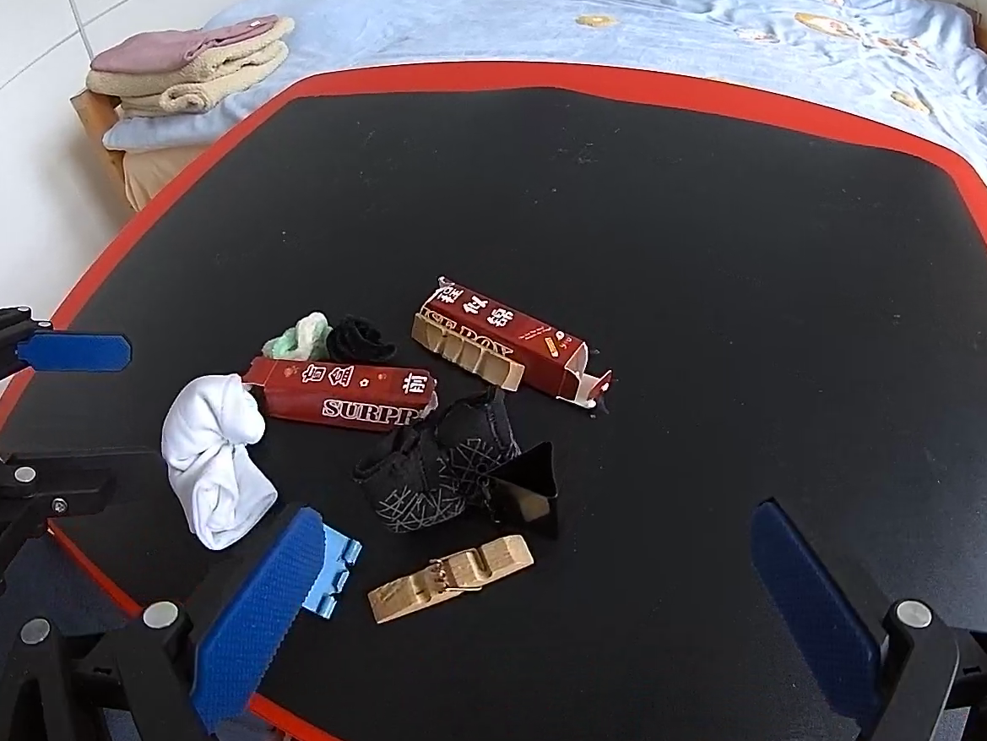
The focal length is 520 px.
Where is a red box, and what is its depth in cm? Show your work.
Pixel: (338, 395)
Edges: (337, 426), (342, 364)
Span in pixels = √((342 − 337)² + (426 − 364)²) = 62 px
Actual span ≈ 2.6 cm
Depth = focal length × actual span ÷ span in pixels = 520 × 2.6 ÷ 62 = 21.8 cm
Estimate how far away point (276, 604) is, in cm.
8.3
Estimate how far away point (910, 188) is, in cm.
29.7
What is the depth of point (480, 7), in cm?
85.1
